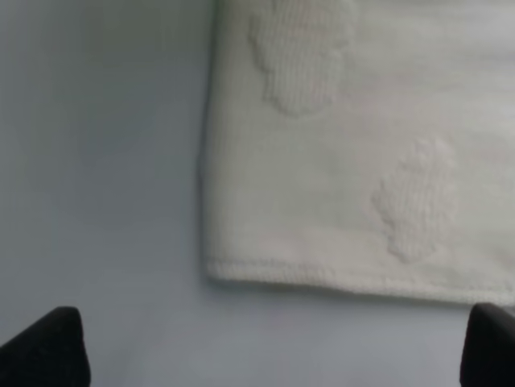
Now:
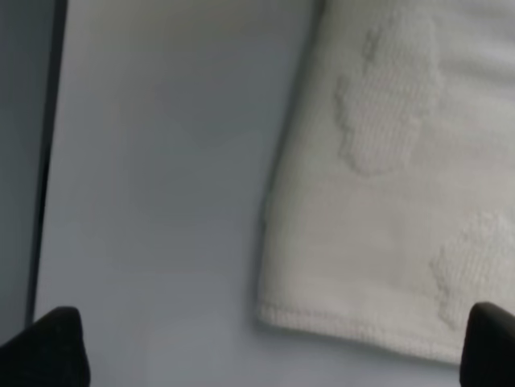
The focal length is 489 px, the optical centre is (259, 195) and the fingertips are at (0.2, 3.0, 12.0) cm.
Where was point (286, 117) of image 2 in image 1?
[207, 67]
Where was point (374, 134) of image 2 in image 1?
[295, 72]
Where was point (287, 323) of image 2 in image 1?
[234, 275]
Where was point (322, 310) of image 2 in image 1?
[268, 258]
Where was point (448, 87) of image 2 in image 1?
[364, 14]
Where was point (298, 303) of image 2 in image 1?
[243, 254]
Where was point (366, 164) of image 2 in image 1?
[292, 104]
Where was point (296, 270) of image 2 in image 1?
[236, 221]
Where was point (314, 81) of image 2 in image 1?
[226, 26]
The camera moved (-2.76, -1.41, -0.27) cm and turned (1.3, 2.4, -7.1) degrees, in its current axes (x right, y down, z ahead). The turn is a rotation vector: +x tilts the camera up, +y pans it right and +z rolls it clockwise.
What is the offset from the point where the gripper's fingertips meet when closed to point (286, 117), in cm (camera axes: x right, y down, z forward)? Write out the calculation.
Match in image 1: (207, 67)
Lens distortion: small
Corrected for the turn = (207, 67) rotated by (-1.3, -2.4, 7.1) degrees = (202, 72)
Disparity in x = 202 − 286 = -84 px
Pixels from centre = 202 − 259 = -57 px
Depth = (focal length × move right − pixels from centre × move ahead) ÷ disparity = (489 × (-2.76) − (-57) × (-0.27)) ÷ (-84) = (-1349.64 − 15.39) ÷ (-84) = -1365.03 ÷ (-84) = 16.3 cm
Right of the camera = (x − centre x) × depth ÷ focal length = (286 − 259) × 16.3 ÷ 489 = 0.9 cm
Down from the camera = (y − centre y) × depth ÷ focal length = (117 − 195) × 16.3 ÷ 489 = -2.6 cm
Offset = (right, down, depth) − fingertips = (0.9, -2.6, 16.3) − (0.2, 3.0, 12.0) = (0.7, -5.6, 4.3) cm
Would the fingertips close on that exact spot? no
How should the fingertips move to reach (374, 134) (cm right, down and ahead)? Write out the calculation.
Match in image 1: (295, 72)
Lens distortion: small
Corrected for the turn = (295, 72) rotated by (-1.3, -2.4, 7.1) degrees = (288, 88)
Disparity in x = 288 − 374 = -86 px
Pixels from centre = 288 − 259 = 29 px
Depth = (focal length × move right − pixels from centre × move ahead) ÷ disparity = (489 × (-2.76) − 29 × (-0.27)) ÷ (-86) = (-1349.64 − (-7.83)) ÷ (-86) = -1341.81 ÷ (-86) = 15.6 cm
Right of the camera = (x − centre x) × depth ÷ focal length = (374 − 259) × 15.6 ÷ 489 = 3.7 cm
Down from the camera = (y − centre y) × depth ÷ focal length = (134 − 195) × 15.6 ÷ 489 = -1.9 cm
Offset = (right, down, depth) − fingertips = (3.7, -1.9, 15.6) − (0.2, 3.0, 12.0) = (3.5, -4.9, 3.6) cm
Would the fingertips close on that exact spot? no
